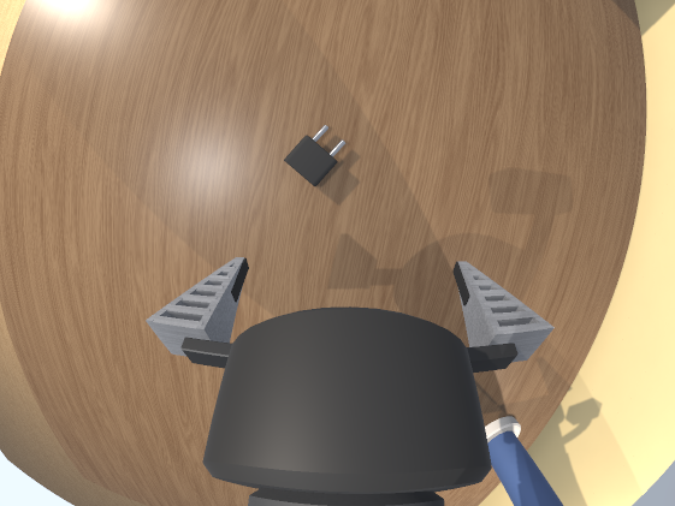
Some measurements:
Depth comparison of the charger @ (x=313, y=158) and pixel (x=507, y=245): the farther is pixel (x=507, y=245).
The vector from the charger @ (x=313, y=158) to pixel (x=507, y=245) has a length of 21.9 centimeters.
The distance between the camera and pixel (x=584, y=142) comes out to 25.0 centimeters.
Seen from the camera, pixel (x=475, y=90) lies at a depth of 22.9 centimeters.
Measured from the camera, pixel (x=73, y=418) is 30.5 centimeters away.
The camera sees pixel (x=172, y=42) at a depth of 19.2 centimeters.
